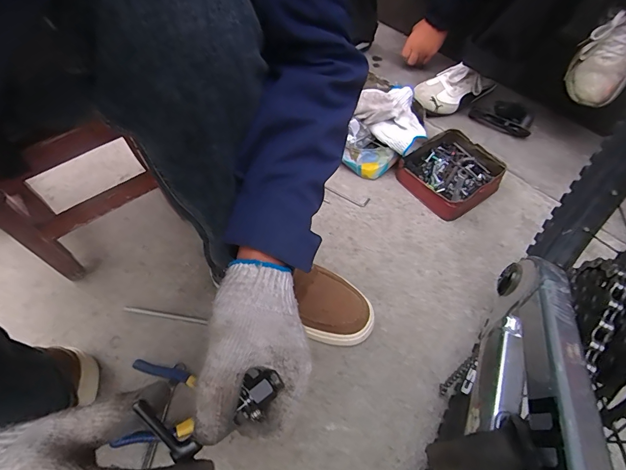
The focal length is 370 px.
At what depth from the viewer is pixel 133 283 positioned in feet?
2.123

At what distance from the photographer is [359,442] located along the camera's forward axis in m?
0.500

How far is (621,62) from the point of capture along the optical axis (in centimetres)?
66.6

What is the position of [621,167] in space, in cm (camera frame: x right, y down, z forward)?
(34.3, -7.5, 41.3)

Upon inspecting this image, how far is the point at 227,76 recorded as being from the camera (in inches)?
9.81

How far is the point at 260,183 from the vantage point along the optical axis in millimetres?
311

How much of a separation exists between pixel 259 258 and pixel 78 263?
0.510m

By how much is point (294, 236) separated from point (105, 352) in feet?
1.462

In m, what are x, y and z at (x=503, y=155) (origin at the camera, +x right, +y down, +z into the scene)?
(0.406, -0.170, 0.791)

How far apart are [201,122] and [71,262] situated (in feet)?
1.666

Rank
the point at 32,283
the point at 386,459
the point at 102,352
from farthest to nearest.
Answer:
the point at 32,283 > the point at 102,352 > the point at 386,459

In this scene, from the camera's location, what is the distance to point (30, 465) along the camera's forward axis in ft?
0.690

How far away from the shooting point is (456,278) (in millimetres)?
627

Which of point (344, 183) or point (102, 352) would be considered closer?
point (102, 352)

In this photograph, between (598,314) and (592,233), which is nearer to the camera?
(598,314)

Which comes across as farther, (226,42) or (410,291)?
(410,291)

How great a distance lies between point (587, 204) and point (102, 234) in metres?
0.780

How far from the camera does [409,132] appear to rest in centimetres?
70.3

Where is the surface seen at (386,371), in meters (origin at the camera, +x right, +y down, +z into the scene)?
(0.109, 0.201, 0.550)

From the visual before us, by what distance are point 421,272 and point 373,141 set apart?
29.8 cm

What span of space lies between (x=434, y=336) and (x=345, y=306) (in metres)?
0.150

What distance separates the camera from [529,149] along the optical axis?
801mm

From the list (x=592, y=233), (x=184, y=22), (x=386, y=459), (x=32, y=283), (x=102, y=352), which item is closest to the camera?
(x=184, y=22)
